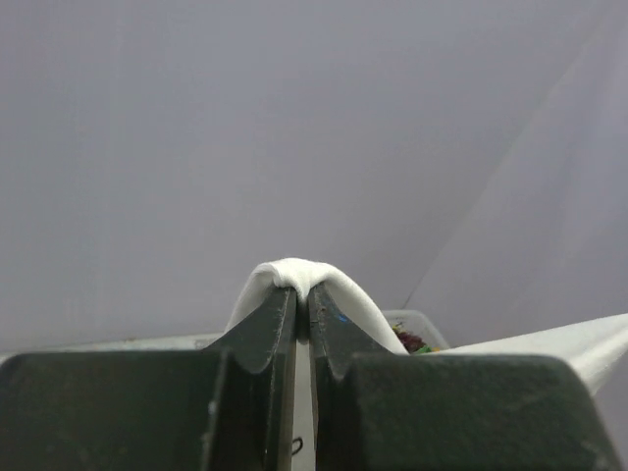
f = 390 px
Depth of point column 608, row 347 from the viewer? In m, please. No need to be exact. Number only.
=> 0.28
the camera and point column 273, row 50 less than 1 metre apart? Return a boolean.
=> true
